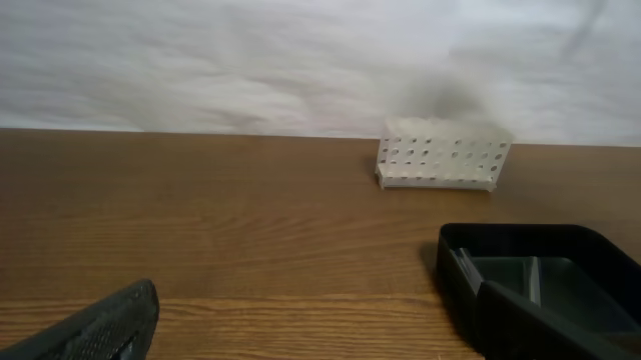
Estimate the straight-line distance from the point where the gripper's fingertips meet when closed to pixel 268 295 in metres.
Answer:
0.225

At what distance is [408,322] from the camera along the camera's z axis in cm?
28.8

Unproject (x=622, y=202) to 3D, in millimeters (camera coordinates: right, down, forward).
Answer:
(475, 33, 496)

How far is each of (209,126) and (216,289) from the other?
1.284ft

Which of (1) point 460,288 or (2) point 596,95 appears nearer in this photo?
(1) point 460,288

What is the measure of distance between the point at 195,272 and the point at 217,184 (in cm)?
17.1

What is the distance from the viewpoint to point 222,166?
51.6 centimetres

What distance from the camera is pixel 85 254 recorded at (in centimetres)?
33.6

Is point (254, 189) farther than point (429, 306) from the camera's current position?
Yes

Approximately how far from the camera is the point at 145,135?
600 mm

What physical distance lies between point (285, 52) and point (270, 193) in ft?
0.854

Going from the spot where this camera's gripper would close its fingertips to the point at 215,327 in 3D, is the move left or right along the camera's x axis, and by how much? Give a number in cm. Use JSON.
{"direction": "left", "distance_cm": 8.4}

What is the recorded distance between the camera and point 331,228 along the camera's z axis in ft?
1.304

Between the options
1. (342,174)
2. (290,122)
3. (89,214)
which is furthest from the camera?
(290,122)

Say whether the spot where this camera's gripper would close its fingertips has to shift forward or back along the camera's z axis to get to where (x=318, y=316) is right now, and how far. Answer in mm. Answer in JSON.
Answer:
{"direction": "forward", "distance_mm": 191}

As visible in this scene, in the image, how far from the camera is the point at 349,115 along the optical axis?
62.3cm

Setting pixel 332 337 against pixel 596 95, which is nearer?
pixel 332 337

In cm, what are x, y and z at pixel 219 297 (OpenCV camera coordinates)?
(-8.8, 10.8, 30.0)

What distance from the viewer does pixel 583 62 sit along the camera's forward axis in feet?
1.948

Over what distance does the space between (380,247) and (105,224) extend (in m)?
0.322

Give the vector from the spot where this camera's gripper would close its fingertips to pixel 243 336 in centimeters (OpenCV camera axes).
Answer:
(-5.9, 9.3, 17.1)

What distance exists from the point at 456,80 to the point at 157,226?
0.554 meters

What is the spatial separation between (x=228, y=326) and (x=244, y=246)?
0.331 feet

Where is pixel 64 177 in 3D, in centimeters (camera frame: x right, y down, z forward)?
(-36.0, -0.5, 46.2)

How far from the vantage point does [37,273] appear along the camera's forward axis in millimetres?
311

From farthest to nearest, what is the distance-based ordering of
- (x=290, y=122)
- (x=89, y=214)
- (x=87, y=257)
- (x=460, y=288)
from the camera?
(x=290, y=122)
(x=89, y=214)
(x=87, y=257)
(x=460, y=288)

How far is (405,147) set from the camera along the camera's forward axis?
1.508 ft
